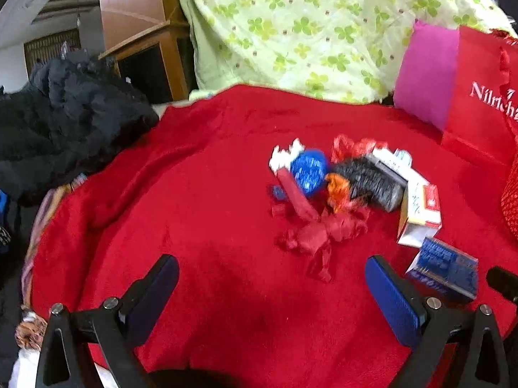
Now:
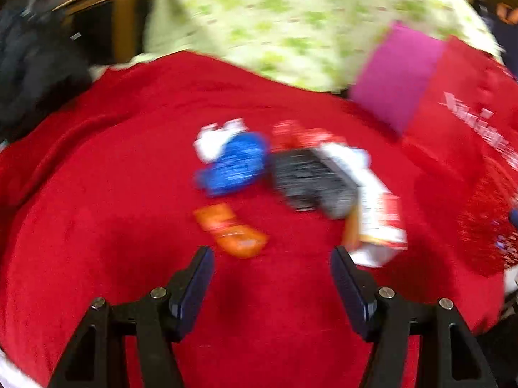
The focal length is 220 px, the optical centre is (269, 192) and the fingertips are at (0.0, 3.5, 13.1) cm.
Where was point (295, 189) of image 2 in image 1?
[354, 192]
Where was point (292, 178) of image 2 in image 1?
[351, 183]
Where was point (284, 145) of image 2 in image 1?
[343, 156]
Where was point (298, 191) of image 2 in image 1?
[356, 193]
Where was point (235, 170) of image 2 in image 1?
[303, 183]
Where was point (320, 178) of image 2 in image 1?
[374, 180]
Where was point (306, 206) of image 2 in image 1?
[365, 204]
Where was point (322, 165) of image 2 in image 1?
[375, 168]
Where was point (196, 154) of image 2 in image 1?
[269, 173]
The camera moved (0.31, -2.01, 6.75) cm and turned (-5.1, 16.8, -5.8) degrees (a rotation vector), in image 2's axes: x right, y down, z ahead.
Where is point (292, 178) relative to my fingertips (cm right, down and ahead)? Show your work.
Match in image 1: (351, 183)
Lens distortion: small
Without the rotation = (351, 183) rotated by (5.1, -16.8, 5.8) degrees = (285, 169)
Parallax in y = 169 - 178 = -9 px, too small to triangulate
Estimated depth ≈ 26.9 cm
Right of the camera = (x - centre x) * depth / focal length = (292 - 269) * 26.9 / 220 = 2.8 cm
Down from the camera = (y - centre y) * depth / focal length = (178 - 192) * 26.9 / 220 = -1.7 cm
Offset = (right, down, depth) - fingertips = (2.8, -1.7, 26.9) - (0.0, 3.5, 13.1) = (2.8, -5.2, 13.8) cm
Is that point where the fingertips would close? no
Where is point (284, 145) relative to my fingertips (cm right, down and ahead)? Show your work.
Match in image 1: (343, 156)
Lens distortion: small
Without the rotation = (343, 156) rotated by (5.1, -16.8, 5.8) degrees = (281, 142)
Parallax in x = 281 - 284 = -3 px, too small to triangulate
Estimated depth ≈ 31.8 cm
Right of the camera ≈ 2.1 cm
Down from the camera ≈ -7.0 cm
Offset = (right, down, depth) - fingertips = (2.1, -7.0, 31.8) - (0.0, 3.5, 13.1) = (2.1, -10.5, 18.7) cm
Is that point where the fingertips would close? no
